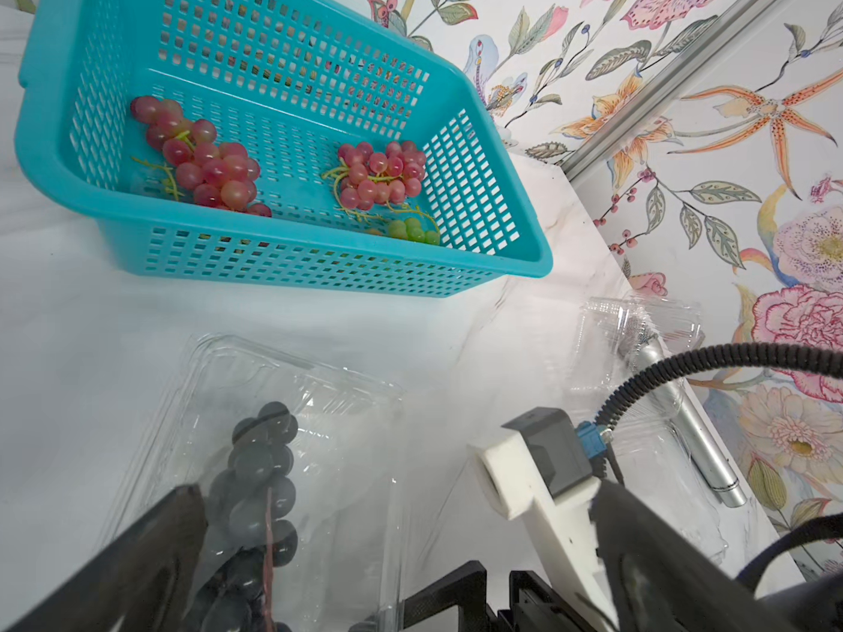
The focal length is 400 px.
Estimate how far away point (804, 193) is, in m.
0.556
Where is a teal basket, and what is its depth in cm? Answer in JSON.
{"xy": [164, 15], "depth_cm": 32.0}
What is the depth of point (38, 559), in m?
0.179
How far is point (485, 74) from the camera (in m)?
0.540
